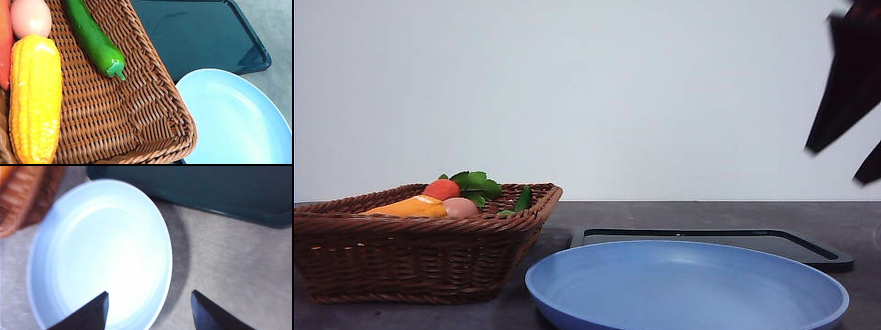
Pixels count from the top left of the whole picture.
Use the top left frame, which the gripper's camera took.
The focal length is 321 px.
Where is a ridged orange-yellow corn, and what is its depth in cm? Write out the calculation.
Location: (35, 103)
Endpoints: (10, 104), (61, 106)
Size in pixels = sqrt((61 - 10)**2 + (106 - 104)**2) = 51 px
Actual size ~ 4.3 cm
Depth = focal length * actual size / size in pixels = 321 * 4.3 / 51 = 27.1 cm
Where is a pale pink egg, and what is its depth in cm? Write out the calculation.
Location: (30, 15)
Endpoints: (11, 16), (50, 14)
Size in pixels = sqrt((50 - 11)**2 + (16 - 14)**2) = 39 px
Actual size ~ 4.0 cm
Depth = focal length * actual size / size in pixels = 321 * 4.0 / 39 = 32.9 cm
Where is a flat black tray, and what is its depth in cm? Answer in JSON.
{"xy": [198, 28], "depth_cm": 52.4}
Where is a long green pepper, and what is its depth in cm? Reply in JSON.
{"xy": [89, 28], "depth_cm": 37.4}
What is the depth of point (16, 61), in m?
0.290
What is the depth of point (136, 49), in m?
0.367
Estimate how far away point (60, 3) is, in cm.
40.9
